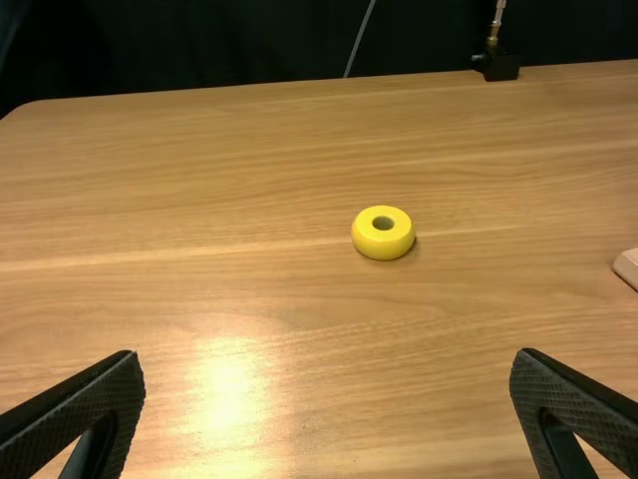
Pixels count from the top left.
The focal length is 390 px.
Prompt: Am I right that the spot at <552, 383> is closer to the camera than the spot at <264, 348>, or not?
(A) Yes
(B) No
Response: (A) Yes

Prompt: distance from camera to the spot at <44, 381>?
(A) 1599 mm
(B) 231 mm
(C) 840 mm
(D) 441 mm
Response: (B) 231 mm

Prompt: What is the distance between the camera and the spot at <196, 403>?
(A) 218 mm
(B) 122 mm
Response: (A) 218 mm

Prompt: how far away is the spot at <254, 167> from the camera in this shot
(A) 92 mm
(B) 402 mm
(C) 839 mm
(D) 192 mm
Response: (B) 402 mm

Prompt: how far past the spot at <149, 111> is the spot at <236, 81>, depth-wise
(A) 191 mm
(B) 48 mm
(C) 96 mm
Response: (A) 191 mm

Prompt: How much distance lies between the spot at <44, 381> and the spot at <254, 167>, point to point?
(A) 523 mm
(B) 175 mm
(C) 363 mm
(D) 252 mm
Response: (D) 252 mm

